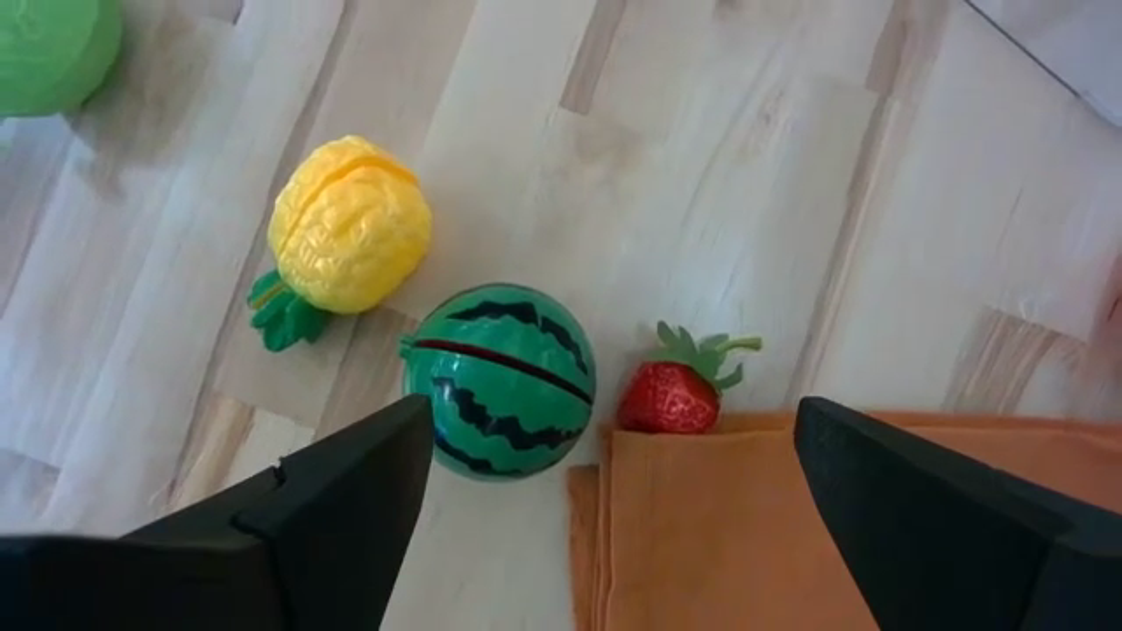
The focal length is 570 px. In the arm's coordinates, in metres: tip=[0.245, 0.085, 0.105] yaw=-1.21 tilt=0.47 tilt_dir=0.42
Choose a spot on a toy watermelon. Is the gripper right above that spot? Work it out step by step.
Toy watermelon: at (504, 381)
Spot straight below the gripper: (602, 405)
Offset right in the picture ≈ -0.030 m
Offset up in the picture ≈ 0.008 m
Picture right, in the arm's axes = (cos(yaw), sin(yaw)) = (cos(-1.21), sin(-1.21)) = (0.353, -0.936)
Picture up, in the arm's axes = (-sin(yaw), cos(yaw)) = (0.936, 0.353)
Move = offset right · picture right + offset up · picture up = -0.030 · (0.353, -0.936) + 0.008 · (0.936, 0.353) = (-0.003, 0.031) m
Goal = tip + move = (0.245, 0.085) + (-0.003, 0.031) = (0.242, 0.116) m
Distance to move = √((-0.003)² + 0.031²) = 0.031 m
Lined up (within 0.02 m)? 0.031 ≥ 0.02, so no
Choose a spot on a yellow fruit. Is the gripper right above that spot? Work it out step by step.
Yellow fruit: at (347, 223)
Spot straight below the gripper: (602, 405)
Offset right in the picture ≈ -0.080 m
Offset up in the picture ≈ 0.057 m
Picture right, in the arm's axes = (cos(yaw), sin(yaw)) = (cos(-1.21), sin(-1.21)) = (0.353, -0.936)
Picture up, in the arm's axes = (-sin(yaw), cos(yaw)) = (0.936, 0.353)
Move = offset right · picture right + offset up · picture up = -0.080 · (0.353, -0.936) + 0.057 · (0.936, 0.353) = (0.025, 0.095) m
Goal = tip + move = (0.245, 0.085) + (0.025, 0.095) = (0.270, 0.180) m
Distance to move = √(0.025² + 0.095²) = 0.098 m
Lined up (within 0.02 m)? 0.098 ≥ 0.02, so no
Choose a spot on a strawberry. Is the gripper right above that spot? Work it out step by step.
Strawberry: at (675, 395)
Spot straight below the gripper: (602, 405)
Offset right in the picture ≈ 0.023 m
Offset up in the picture ≈ 0.004 m
Picture right, in the arm's axes = (cos(yaw), sin(yaw)) = (cos(-1.21), sin(-1.21)) = (0.353, -0.936)
Picture up, in the arm's axes = (-sin(yaw), cos(yaw)) = (0.936, 0.353)
Move = offset right · picture right + offset up · picture up = 0.023 · (0.353, -0.936) + 0.004 · (0.936, 0.353) = (0.012, -0.020) m
Goal = tip + move = (0.245, 0.085) + (0.012, -0.020) = (0.257, 0.065) m
Distance to move = √(0.012² + (-0.020)²) = 0.023 m
Lined up (within 0.02 m)? 0.023 ≥ 0.02, so no
